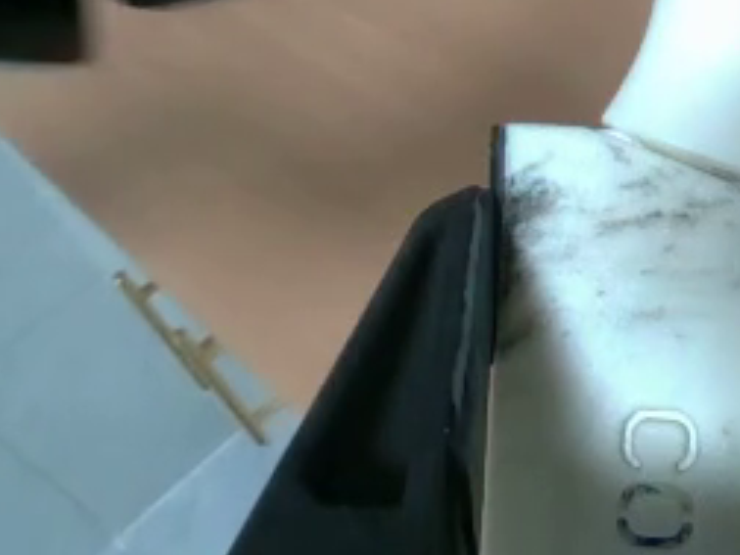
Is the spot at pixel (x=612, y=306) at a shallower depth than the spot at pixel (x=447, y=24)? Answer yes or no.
yes
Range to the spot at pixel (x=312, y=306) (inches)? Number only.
23.4
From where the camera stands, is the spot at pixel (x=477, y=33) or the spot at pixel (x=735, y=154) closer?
spot at pixel (x=735, y=154)
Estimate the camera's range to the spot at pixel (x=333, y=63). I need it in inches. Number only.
29.8
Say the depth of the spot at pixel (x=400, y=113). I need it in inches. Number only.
27.2
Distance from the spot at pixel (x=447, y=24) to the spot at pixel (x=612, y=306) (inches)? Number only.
25.8
